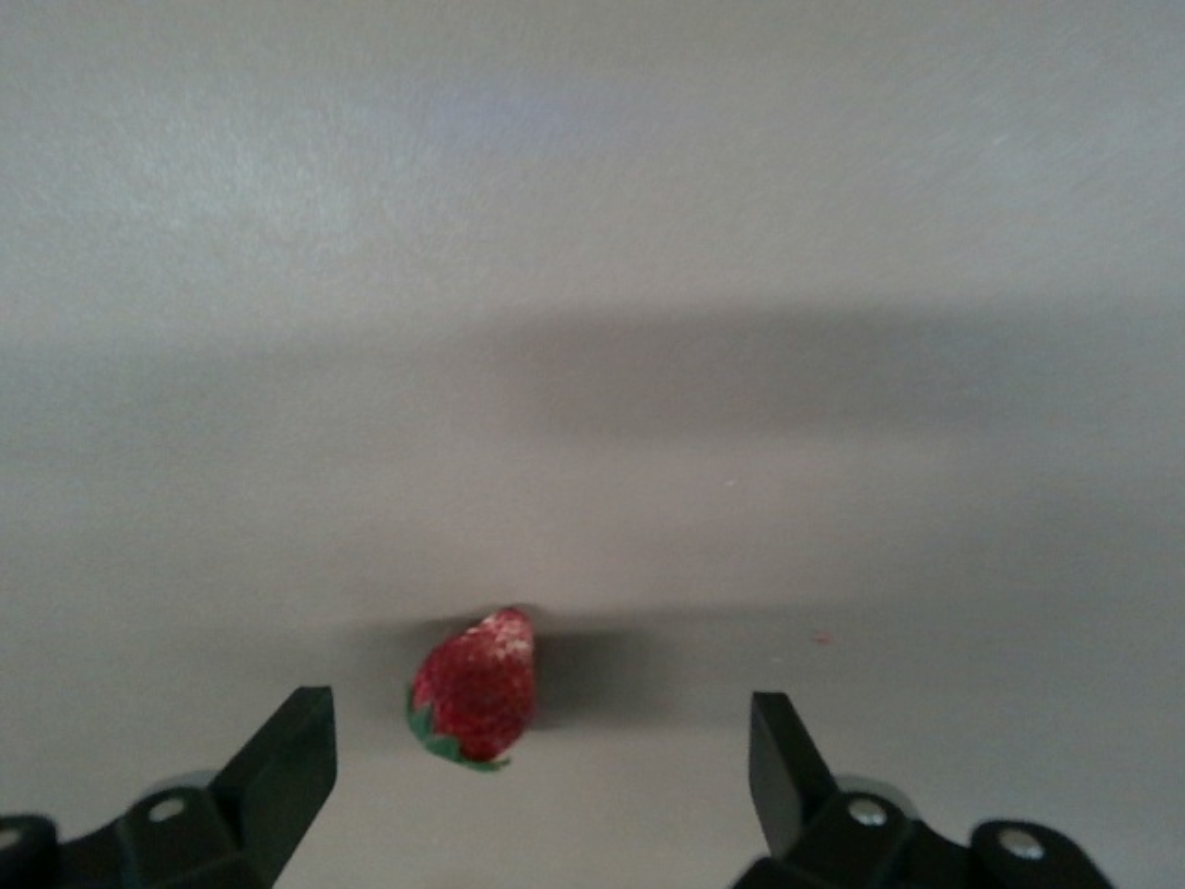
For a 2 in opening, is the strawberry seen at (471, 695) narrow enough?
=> Yes
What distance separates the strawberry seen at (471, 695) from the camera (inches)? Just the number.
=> 6.7
